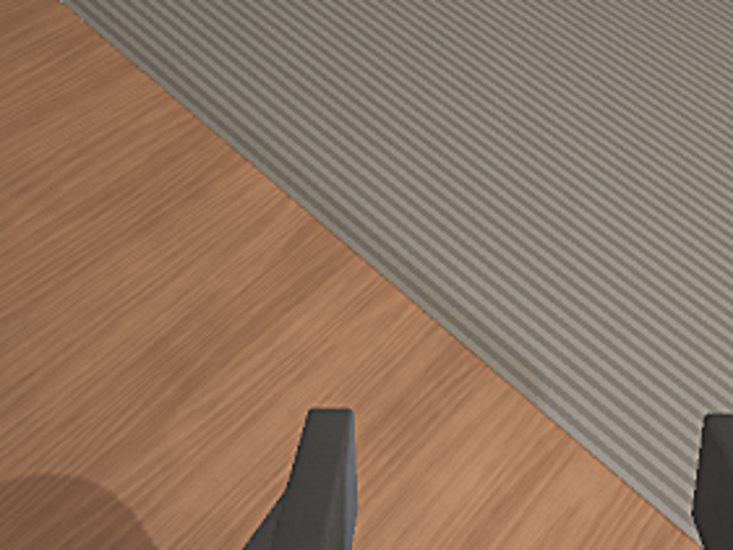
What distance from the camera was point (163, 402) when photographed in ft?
1.29

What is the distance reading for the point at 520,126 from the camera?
132.4 centimetres

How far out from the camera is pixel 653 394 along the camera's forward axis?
109.7cm

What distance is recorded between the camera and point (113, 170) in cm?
45.6

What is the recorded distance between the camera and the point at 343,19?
142.1 centimetres

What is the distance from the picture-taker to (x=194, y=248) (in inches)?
17.11

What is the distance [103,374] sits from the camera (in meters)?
0.40

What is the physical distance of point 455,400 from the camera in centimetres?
40.2
